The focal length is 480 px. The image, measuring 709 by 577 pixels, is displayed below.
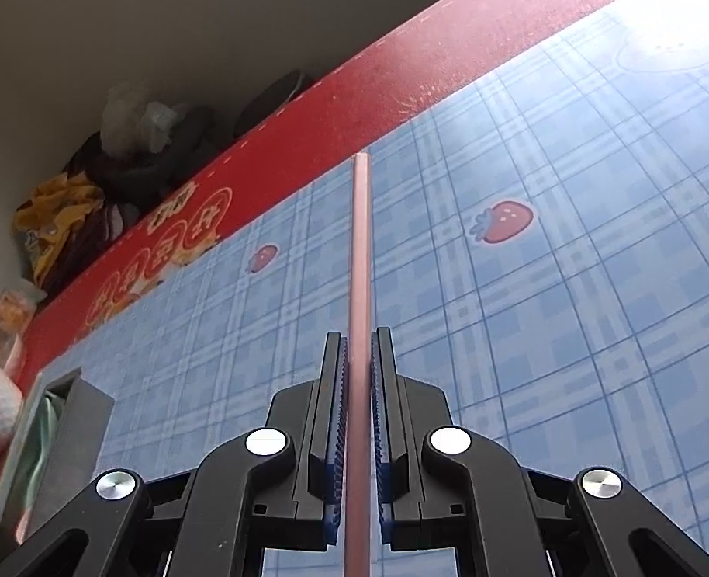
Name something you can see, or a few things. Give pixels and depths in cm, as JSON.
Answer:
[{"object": "pink chopstick", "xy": [358, 341], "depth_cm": 12.5}]

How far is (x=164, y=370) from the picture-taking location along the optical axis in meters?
0.33

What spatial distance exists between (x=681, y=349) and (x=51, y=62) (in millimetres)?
1547

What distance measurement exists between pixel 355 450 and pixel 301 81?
1.08 m

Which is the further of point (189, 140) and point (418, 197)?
point (189, 140)

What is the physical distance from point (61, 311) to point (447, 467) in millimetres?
787

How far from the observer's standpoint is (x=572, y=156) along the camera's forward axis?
197mm

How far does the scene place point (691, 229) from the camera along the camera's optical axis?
13.9 cm

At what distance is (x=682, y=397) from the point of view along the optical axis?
11.5 centimetres

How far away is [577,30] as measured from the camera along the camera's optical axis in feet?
0.81

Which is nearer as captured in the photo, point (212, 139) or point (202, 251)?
point (202, 251)

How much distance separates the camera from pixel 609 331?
14.4 cm

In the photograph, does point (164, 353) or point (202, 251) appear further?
point (202, 251)

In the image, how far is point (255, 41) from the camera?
3.582ft

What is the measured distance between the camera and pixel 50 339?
0.64 meters

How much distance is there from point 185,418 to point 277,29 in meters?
1.08

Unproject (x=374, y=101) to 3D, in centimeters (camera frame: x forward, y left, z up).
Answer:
(36.7, -1.6, 15.0)

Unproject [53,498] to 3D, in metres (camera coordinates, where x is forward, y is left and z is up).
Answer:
(0.274, 0.216, -0.159)
